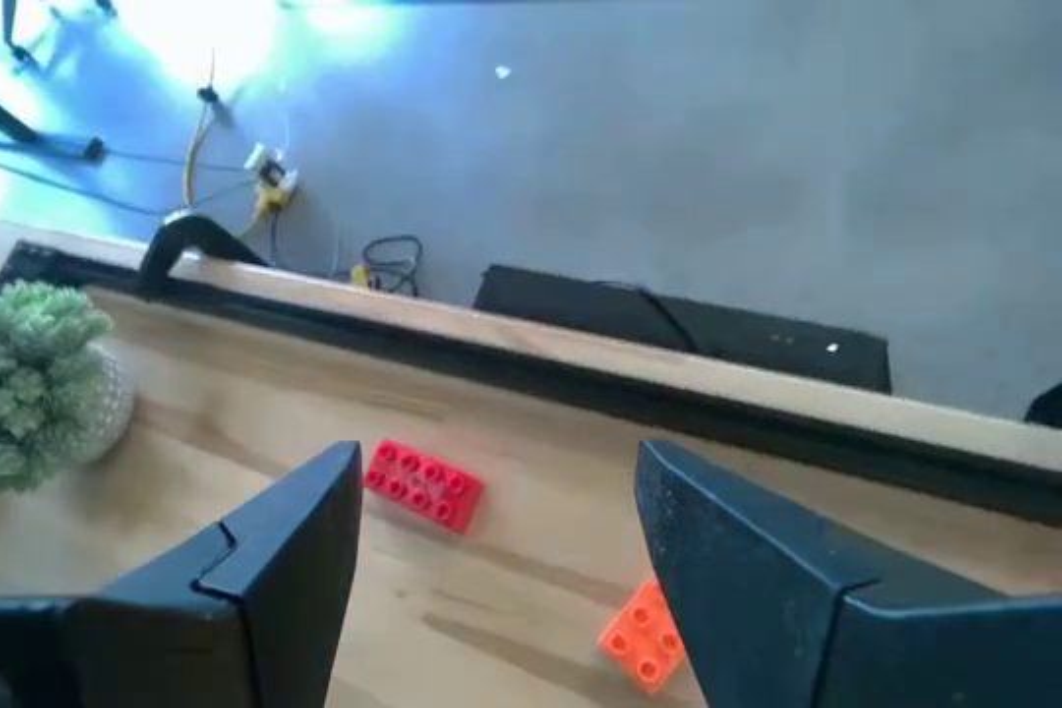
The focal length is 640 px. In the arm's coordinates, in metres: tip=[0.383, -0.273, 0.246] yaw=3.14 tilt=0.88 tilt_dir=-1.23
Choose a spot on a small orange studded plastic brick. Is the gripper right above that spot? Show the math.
Small orange studded plastic brick: at (640, 640)
Where the gripper would land: (655, 597)
Offset right in the image ~ -0.007 m
Offset up in the image ~ -0.021 m
Image right, in the arm's axes = (cos(yaw), sin(yaw)) = (cos(3.14), sin(3.14)) = (-1.000, 0.002)
Image up, in the arm's axes = (-sin(yaw), cos(yaw)) = (-0.002, -1.000)
Move = offset right * image right + offset up * image up = -0.007 * (-1.000, 0.002) + (-0.021) * (-0.002, -1.000) = (0.007, 0.021) m
New position = tip + move = (0.383, -0.273) + (0.007, 0.021) = (0.390, -0.252) m
Length of the move = sqrt(0.007**2 + 0.021**2) = 0.022 m
Lined up (within 0.02 m)? 0.022 >= 0.02, so no
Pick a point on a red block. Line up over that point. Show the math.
Red block: at (417, 480)
Where the gripper would land: (655, 597)
Offset right in the image ~ -0.120 m
Offset up in the image ~ 0.065 m
Image right, in the arm's axes = (cos(yaw), sin(yaw)) = (cos(3.14), sin(3.14)) = (-1.000, 0.002)
Image up, in the arm's axes = (-sin(yaw), cos(yaw)) = (-0.002, -1.000)
Move = offset right * image right + offset up * image up = -0.120 * (-1.000, 0.002) + 0.065 * (-0.002, -1.000) = (0.120, -0.065) m
New position = tip + move = (0.383, -0.273) + (0.120, -0.065) = (0.503, -0.338) m
Length of the move = sqrt(0.120**2 + (-0.065)**2) = 0.136 m
Lined up before moving (within 0.02 m)? 0.136 >= 0.02, so no
